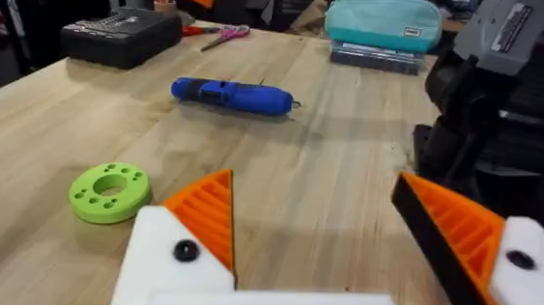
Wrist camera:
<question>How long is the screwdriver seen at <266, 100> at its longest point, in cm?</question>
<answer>It's 22 centimetres long.</answer>
